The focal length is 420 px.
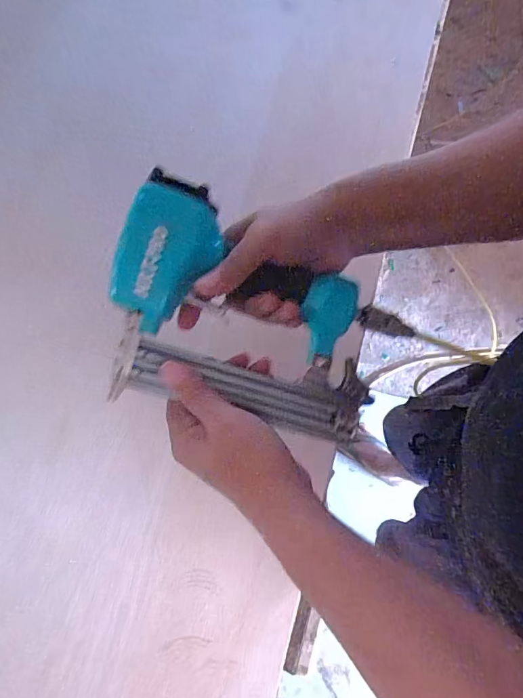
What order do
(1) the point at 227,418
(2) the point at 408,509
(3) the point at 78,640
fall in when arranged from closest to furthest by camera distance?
1. (1) the point at 227,418
2. (3) the point at 78,640
3. (2) the point at 408,509

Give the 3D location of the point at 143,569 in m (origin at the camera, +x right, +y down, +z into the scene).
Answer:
(-0.117, 0.220, 0.423)

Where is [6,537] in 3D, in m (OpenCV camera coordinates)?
(-0.262, 0.193, 0.435)

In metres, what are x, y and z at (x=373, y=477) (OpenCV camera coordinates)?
(0.334, 0.382, 1.261)

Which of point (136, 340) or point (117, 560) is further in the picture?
point (117, 560)

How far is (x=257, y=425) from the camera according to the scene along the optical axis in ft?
0.996

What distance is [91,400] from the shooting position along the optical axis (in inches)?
18.41

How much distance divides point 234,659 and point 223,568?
0.260 ft

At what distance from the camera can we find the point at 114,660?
40.7 cm

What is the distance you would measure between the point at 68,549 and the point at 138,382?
0.747 feet

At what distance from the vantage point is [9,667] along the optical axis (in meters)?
0.408

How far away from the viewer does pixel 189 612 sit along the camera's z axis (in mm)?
418

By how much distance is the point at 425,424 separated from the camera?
1.960 feet

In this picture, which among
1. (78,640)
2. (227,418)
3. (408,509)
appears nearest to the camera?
(227,418)

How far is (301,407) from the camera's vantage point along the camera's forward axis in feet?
1.162

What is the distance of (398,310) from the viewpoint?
4.699 ft

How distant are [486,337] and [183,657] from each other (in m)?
1.319

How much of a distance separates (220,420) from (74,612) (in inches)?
11.10

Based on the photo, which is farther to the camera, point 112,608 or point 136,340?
point 112,608

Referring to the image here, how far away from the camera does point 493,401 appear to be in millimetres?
425

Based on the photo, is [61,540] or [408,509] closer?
[61,540]

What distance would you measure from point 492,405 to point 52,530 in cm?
46.4

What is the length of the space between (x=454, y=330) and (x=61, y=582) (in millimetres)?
1325
